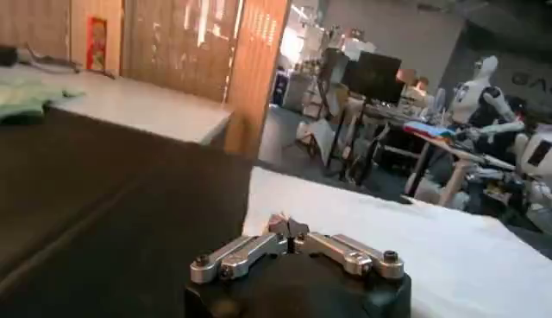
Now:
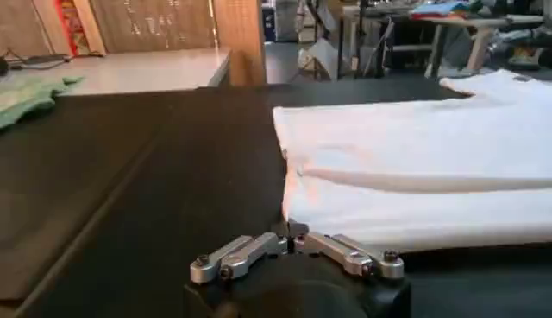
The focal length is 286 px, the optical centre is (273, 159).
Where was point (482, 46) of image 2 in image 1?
[461, 174]
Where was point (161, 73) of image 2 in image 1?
[161, 114]
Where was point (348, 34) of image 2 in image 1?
[347, 123]
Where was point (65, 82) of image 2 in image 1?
[64, 94]
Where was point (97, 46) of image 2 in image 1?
[113, 67]
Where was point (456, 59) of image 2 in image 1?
[439, 175]
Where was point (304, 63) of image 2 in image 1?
[302, 135]
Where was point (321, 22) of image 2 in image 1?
[326, 104]
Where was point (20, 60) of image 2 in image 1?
[32, 55]
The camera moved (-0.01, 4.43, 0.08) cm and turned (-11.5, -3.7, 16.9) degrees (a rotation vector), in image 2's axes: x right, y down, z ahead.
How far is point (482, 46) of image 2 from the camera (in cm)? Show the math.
In image 1: (461, 174)
Lens distortion: small
Corrected for the turn = (461, 174) rotated by (11.5, 3.7, -16.9) degrees = (482, 53)
Shift in y = 53 - 46 = 7 px, too small to triangulate
Estimated depth ≈ 163.8 cm
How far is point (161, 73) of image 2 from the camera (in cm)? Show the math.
In image 1: (161, 114)
Lens distortion: small
Corrected for the turn = (161, 114) rotated by (11.5, 3.7, -16.9) degrees = (161, 89)
Shift in y = 89 - 73 = 16 px
Pixels from centre = 89 - 159 = -70 px
Depth = (focal length × move down - pixels from centre × move ahead) / shift = (286 × 4.43 - (-70) × 0.08) / 16 = (1266.98 - (-5.6)) / 16 = 1272.58 / 16 = 79.5 cm
